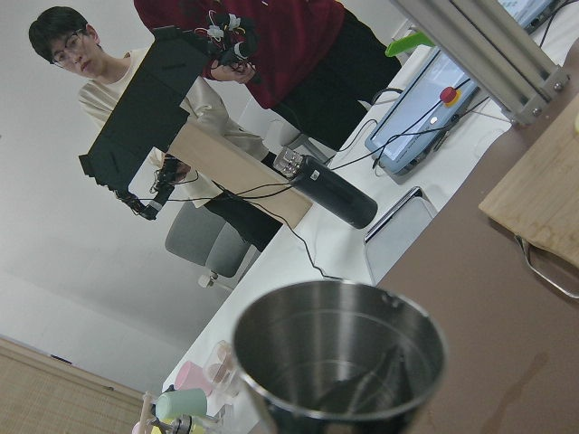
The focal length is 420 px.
<question>In terms of distance from the camera, by what margin does point <16, 258> exceed point <87, 40>? Measure in metres. No need to be exact.</question>
<answer>around 0.9 meters</answer>
<question>Which one's nearer, point <555, 137> or point <49, 34>?</question>
<answer>point <555, 137></answer>
<question>Please report the distance between the lens and point <504, 26>. Measure in metres. No need to be exact.</question>
<answer>around 0.4 meters</answer>
<question>Range to point <106, 164>? Measure in metres. No need to be exact.</question>
<answer>around 1.0 meters</answer>
<question>How far off is point <106, 164> from point <129, 360>? Measure in metres. No need to be exact.</question>
<answer>around 2.0 meters</answer>
<question>Straight-line distance, point <555, 137> to point <87, 40>? Measure in metres. No need to be exact.</question>
<answer>around 1.4 meters</answer>
<question>how far away is point <129, 360> from the camera in this shot
Measure in metres. No need to be exact.</question>
<answer>around 2.7 meters</answer>
<question>What's the spatial distance between point <49, 34> and point <504, 26>? Measure in metres. No need to be exact.</question>
<answer>around 1.4 meters</answer>
